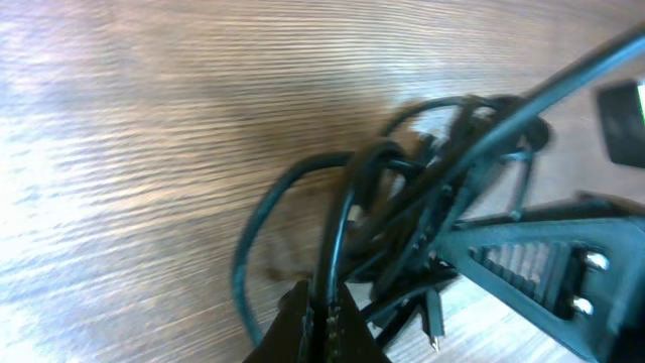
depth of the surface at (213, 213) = 153 millimetres
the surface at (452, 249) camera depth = 157 millimetres
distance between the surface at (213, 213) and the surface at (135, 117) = 52 millimetres
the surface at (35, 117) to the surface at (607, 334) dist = 232 millimetres
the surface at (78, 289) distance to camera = 129 millimetres
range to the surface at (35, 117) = 117 millimetres
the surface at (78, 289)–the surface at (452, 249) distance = 162 millimetres
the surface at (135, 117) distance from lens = 133 millimetres
